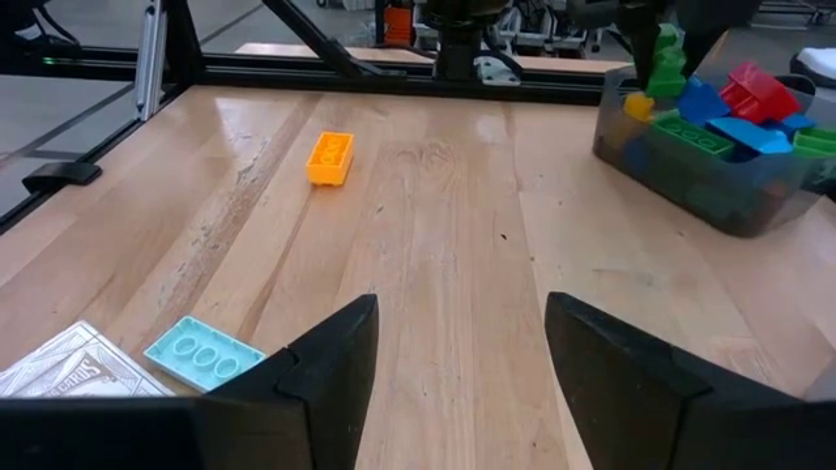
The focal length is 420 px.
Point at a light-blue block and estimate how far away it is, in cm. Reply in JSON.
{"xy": [199, 353], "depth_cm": 24.4}
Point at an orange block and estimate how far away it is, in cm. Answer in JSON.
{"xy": [329, 162], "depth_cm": 38.9}
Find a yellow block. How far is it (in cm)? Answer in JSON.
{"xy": [640, 105], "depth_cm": 39.1}
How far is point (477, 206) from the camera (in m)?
0.378
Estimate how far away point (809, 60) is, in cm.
151.3
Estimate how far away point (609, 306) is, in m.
0.294
